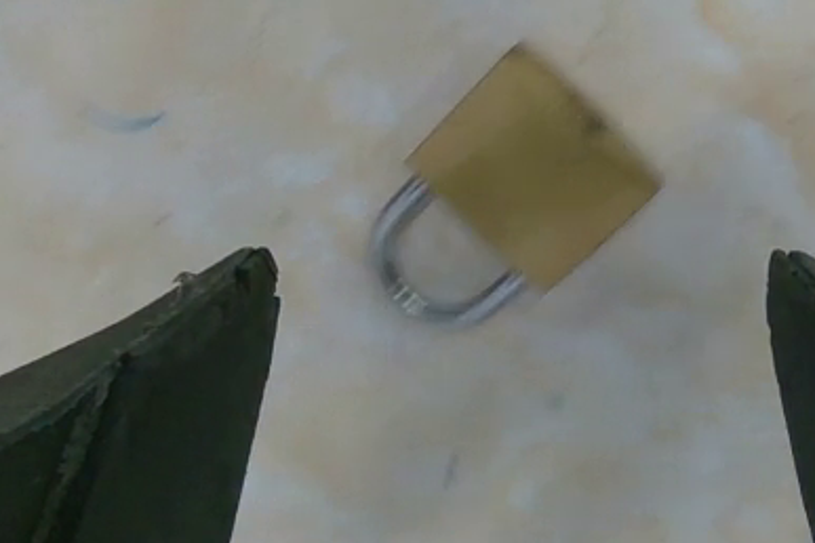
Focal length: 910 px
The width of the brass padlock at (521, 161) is 4cm.
